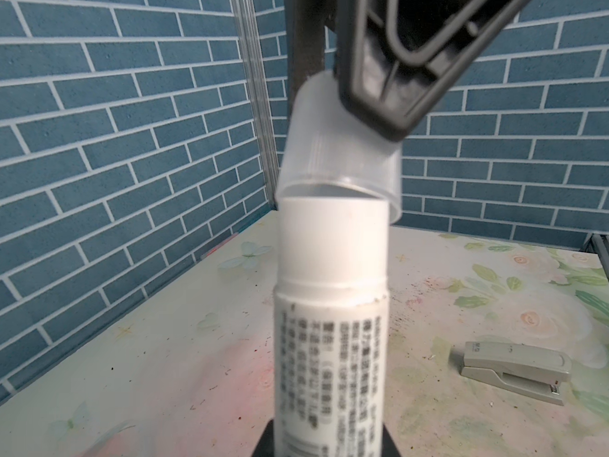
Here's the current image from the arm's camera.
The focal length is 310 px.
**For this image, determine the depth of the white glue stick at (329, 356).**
Along the camera's viewing axis, the white glue stick at (329, 356) is 2.2 inches out.

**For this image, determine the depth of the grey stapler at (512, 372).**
Along the camera's viewing axis, the grey stapler at (512, 372) is 12.6 inches out.

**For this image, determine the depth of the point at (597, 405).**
Along the camera's viewing axis, the point at (597, 405) is 11.7 inches out.

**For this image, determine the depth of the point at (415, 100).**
Along the camera's viewing axis, the point at (415, 100) is 2.5 inches out.

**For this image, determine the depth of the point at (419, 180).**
Along the camera's viewing axis, the point at (419, 180) is 27.0 inches out.

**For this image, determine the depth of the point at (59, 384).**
Along the camera's viewing axis, the point at (59, 384) is 16.9 inches out.

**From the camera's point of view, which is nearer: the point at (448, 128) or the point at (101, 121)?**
Of the point at (448, 128) and the point at (101, 121), nearest the camera position is the point at (101, 121).

